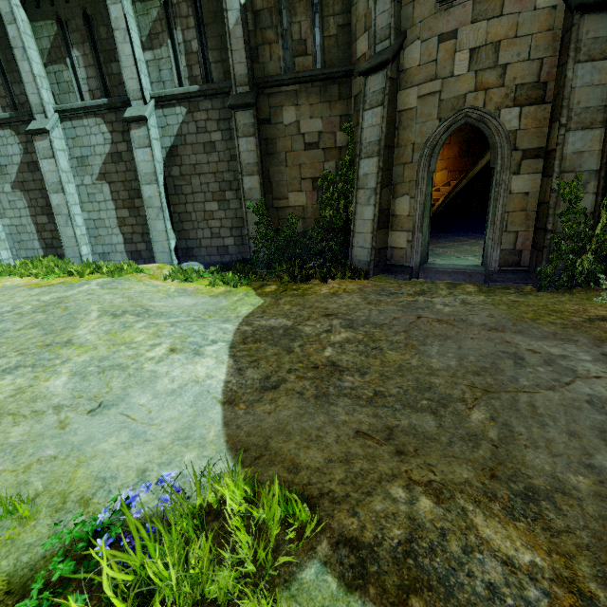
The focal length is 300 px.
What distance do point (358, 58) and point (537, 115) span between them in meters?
5.12

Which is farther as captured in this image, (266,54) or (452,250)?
(452,250)

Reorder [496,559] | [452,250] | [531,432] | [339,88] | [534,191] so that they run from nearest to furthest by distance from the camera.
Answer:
1. [496,559]
2. [531,432]
3. [534,191]
4. [339,88]
5. [452,250]

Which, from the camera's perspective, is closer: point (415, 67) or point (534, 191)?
point (534, 191)

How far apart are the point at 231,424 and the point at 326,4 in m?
11.5

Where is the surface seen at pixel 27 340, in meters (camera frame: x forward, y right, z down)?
(5.03, -4.56, 0.60)

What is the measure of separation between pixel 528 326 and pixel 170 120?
11825 millimetres

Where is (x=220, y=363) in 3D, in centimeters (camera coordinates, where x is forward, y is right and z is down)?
(414, -113, 82)

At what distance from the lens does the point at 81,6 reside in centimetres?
960

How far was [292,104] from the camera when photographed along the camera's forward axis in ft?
31.9

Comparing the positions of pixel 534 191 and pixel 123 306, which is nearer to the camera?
pixel 123 306

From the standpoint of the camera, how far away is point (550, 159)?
21.4 ft

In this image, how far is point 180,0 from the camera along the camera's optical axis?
920cm

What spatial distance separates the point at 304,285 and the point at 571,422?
616 cm

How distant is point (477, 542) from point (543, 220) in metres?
7.26

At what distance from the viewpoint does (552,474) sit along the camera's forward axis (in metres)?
2.51

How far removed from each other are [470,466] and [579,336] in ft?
11.9

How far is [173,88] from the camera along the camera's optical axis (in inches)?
396

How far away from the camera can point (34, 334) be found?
524 cm

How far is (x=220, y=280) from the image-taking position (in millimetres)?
8906

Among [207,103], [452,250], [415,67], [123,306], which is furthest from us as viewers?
[452,250]

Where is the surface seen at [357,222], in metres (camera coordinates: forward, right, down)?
(8.91, 1.57, -2.38)

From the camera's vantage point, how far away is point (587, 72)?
19.1 feet
